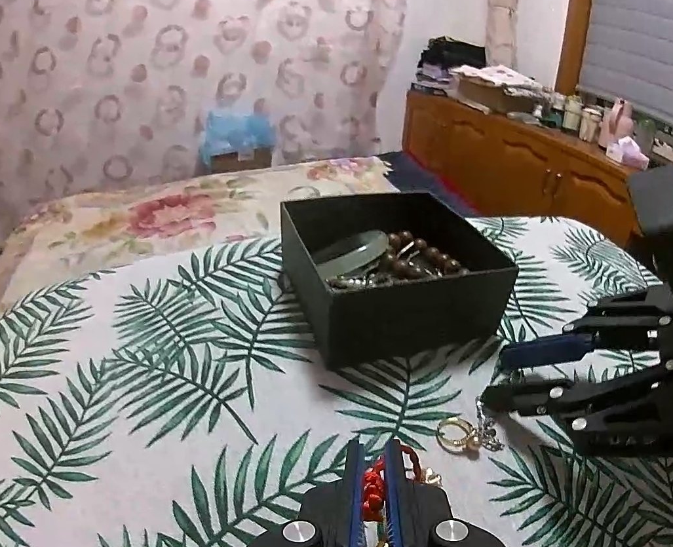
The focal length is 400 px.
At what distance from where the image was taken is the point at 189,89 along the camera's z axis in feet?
5.86

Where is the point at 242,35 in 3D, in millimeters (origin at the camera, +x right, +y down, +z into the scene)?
(-489, -1222, 1740)

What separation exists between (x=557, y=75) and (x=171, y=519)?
87.75 inches

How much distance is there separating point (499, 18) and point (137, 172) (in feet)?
6.66

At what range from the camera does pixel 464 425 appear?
0.657 ft

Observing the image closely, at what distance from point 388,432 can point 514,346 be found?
0.319 ft

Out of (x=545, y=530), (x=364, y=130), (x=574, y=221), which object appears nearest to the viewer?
(x=545, y=530)

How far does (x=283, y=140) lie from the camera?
6.878ft

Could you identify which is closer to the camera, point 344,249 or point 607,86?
point 344,249

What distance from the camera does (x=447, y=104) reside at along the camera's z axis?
1.91 m

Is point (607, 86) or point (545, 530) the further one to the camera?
point (607, 86)

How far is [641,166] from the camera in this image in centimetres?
115.2

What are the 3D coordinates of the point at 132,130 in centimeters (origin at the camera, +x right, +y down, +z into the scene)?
(-101.8, -75.8, 175.0)

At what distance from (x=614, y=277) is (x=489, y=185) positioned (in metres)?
1.50

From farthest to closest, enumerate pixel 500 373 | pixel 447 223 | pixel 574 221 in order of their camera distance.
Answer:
1. pixel 574 221
2. pixel 447 223
3. pixel 500 373

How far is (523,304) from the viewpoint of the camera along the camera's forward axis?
0.30 m

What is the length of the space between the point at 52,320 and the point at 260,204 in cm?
92.5

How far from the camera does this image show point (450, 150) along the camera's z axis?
196.1cm

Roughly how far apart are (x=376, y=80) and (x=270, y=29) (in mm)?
650

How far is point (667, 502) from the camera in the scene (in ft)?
0.48

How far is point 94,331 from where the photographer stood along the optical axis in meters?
0.26

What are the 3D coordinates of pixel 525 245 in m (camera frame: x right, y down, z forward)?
(0.196, -0.035, 0.389)

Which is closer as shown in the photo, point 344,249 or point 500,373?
point 500,373
